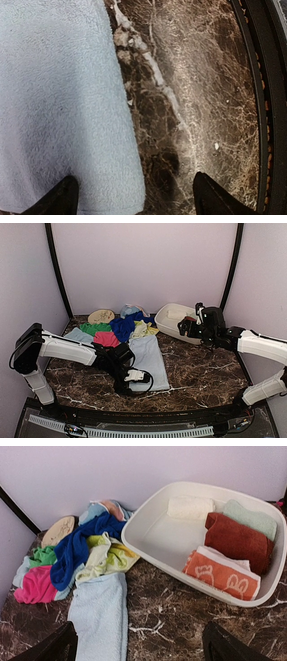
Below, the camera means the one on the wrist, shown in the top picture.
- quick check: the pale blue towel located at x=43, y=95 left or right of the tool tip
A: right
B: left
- B
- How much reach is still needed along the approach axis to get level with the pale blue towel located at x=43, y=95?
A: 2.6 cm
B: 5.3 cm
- A
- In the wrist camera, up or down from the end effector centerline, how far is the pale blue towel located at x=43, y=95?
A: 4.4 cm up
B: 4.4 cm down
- A
